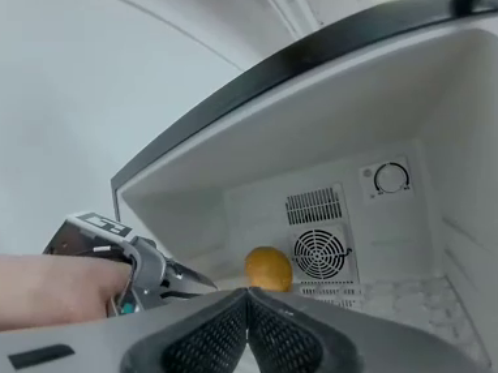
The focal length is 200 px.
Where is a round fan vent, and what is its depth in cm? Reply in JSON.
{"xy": [320, 251], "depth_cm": 27.1}
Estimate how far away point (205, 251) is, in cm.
31.2
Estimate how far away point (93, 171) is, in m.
0.434
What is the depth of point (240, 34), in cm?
139.5
